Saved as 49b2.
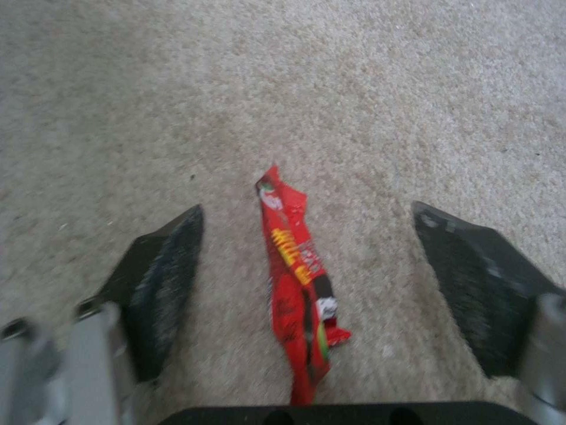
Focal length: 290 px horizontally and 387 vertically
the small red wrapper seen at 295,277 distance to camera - 110 millimetres
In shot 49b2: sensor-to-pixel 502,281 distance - 81 millimetres
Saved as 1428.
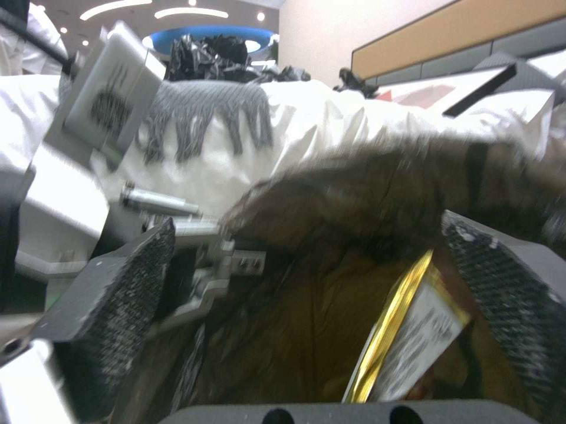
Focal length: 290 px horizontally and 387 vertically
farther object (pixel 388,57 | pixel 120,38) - pixel 388,57
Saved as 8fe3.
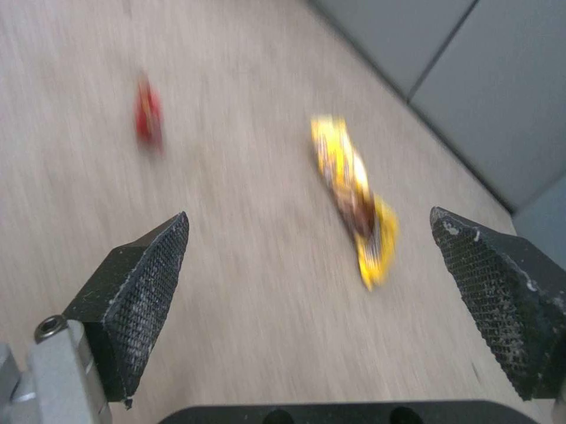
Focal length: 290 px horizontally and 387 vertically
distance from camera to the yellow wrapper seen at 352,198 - 404 millimetres
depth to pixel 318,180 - 439 millimetres
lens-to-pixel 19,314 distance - 186 millimetres
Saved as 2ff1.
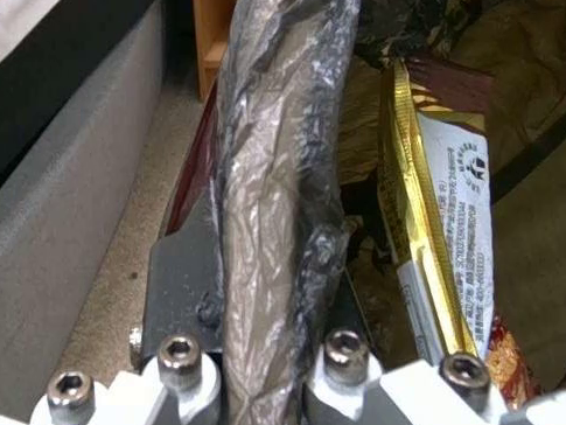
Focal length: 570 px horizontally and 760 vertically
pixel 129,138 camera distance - 854 millimetres
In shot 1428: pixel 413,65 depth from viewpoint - 1967 millimetres
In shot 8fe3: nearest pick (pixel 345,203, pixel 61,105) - pixel 61,105
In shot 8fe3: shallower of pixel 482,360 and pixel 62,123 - pixel 62,123
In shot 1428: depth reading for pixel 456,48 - 1673 millimetres
